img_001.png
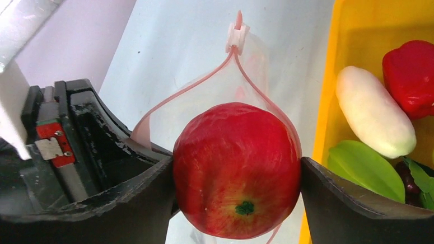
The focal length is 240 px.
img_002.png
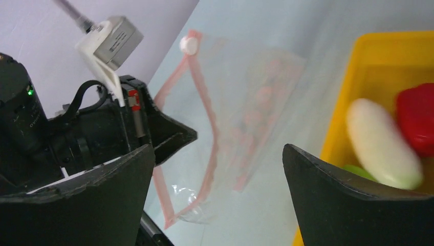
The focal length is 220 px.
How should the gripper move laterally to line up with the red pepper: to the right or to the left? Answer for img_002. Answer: right
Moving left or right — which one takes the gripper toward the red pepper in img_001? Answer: right
